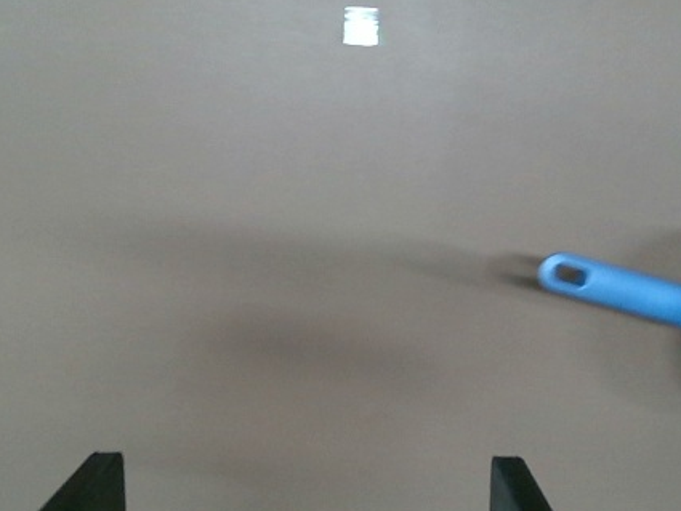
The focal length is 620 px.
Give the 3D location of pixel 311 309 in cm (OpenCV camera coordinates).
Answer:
(-2.6, 5.0, 57.7)

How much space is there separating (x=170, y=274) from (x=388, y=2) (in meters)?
0.31

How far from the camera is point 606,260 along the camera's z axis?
22.15 inches

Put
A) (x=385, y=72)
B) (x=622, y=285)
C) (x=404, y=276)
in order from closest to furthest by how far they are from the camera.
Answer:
(x=622, y=285) → (x=385, y=72) → (x=404, y=276)

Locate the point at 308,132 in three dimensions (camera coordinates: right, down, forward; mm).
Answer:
(-28, -108, 542)

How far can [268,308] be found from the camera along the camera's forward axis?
22.73 inches

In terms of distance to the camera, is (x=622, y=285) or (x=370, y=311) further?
(x=370, y=311)

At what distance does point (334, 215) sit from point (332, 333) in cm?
11.2

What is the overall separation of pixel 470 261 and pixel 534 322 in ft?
0.28

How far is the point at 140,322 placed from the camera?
0.58 meters

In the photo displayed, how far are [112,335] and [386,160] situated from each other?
0.989 feet

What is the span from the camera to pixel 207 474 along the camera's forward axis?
0.61 meters

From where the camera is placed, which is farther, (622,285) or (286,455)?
(286,455)

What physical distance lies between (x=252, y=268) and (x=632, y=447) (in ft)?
1.33

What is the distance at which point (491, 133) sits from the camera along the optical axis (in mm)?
540

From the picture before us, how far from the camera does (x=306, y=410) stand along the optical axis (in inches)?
23.58

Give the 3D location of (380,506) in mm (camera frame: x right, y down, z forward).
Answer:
(40, 248, 620)

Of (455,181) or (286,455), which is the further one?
(286,455)

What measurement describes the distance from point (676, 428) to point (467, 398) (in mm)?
208

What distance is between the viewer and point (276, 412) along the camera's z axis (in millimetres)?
600

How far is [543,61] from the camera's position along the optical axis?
526 mm

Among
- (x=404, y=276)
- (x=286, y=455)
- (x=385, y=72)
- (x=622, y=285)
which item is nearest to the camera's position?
(x=622, y=285)

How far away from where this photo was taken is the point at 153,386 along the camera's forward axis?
0.59 m
